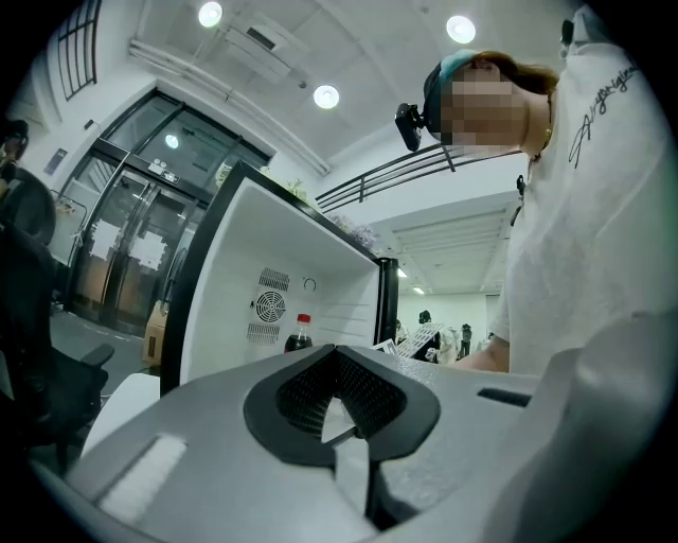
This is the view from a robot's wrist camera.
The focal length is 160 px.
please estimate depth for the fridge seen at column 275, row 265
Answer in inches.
The fridge seen at column 275, row 265 sits 16.9 in from the camera.
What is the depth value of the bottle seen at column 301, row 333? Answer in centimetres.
Measured from the camera, the bottle seen at column 301, row 333 is 33.4 cm away.
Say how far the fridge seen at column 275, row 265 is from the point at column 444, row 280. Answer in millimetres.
In the real scene, the fridge seen at column 275, row 265 and the point at column 444, row 280 are separated by 4978 mm, point to point.
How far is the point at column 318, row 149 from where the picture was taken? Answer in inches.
The point at column 318, row 149 lies at roughly 147.5 in from the camera.
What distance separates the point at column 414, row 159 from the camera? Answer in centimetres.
The point at column 414, row 159 appears at a camera distance of 227.1 cm.
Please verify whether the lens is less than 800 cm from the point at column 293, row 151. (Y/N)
Y.
